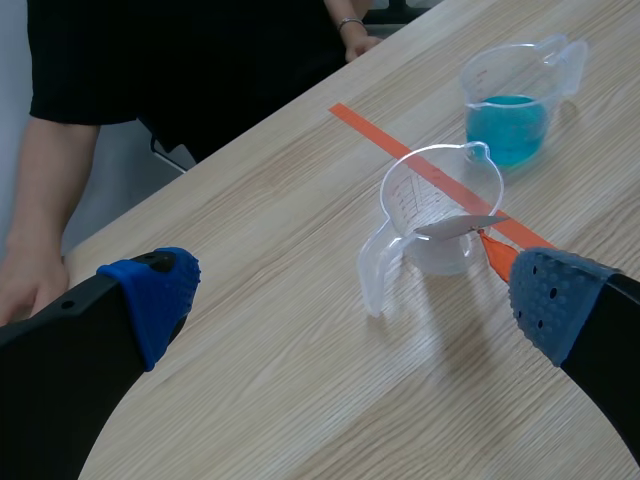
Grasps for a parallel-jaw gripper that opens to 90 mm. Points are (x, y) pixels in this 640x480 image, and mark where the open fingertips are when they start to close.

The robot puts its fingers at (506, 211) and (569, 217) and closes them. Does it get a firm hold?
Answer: No

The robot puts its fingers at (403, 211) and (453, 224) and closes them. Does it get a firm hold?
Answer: No

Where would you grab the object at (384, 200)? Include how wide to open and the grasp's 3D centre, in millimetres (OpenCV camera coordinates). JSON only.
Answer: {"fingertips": [[437, 252], [438, 217]], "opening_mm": 34, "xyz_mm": [93, -11, 317]}

